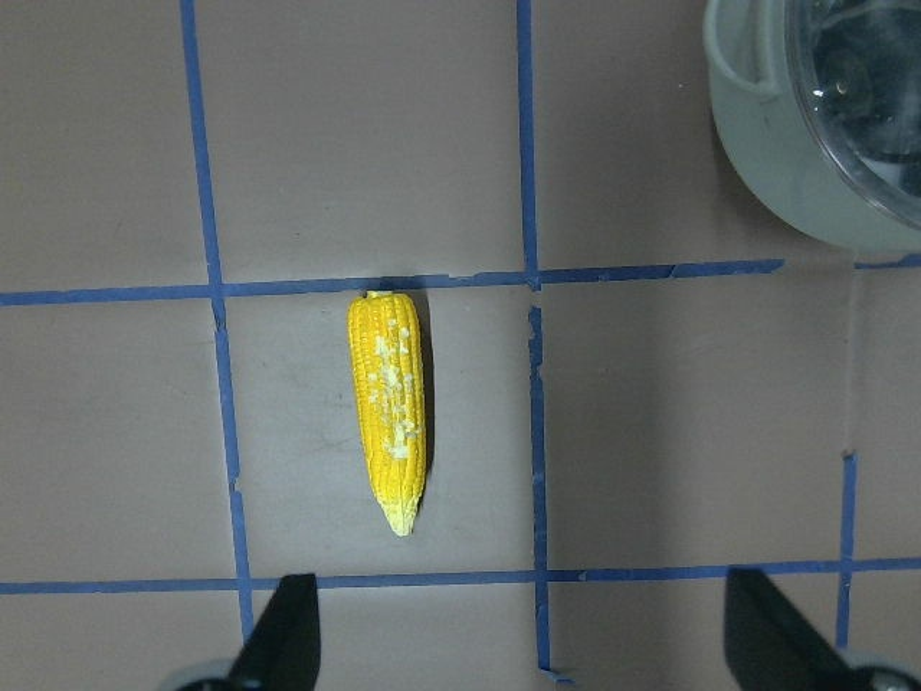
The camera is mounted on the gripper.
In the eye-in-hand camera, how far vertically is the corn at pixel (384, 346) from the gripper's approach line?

2.5 cm up

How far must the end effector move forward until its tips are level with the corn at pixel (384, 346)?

roughly 30.0 cm

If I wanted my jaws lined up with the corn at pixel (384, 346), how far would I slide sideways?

6.9 cm left

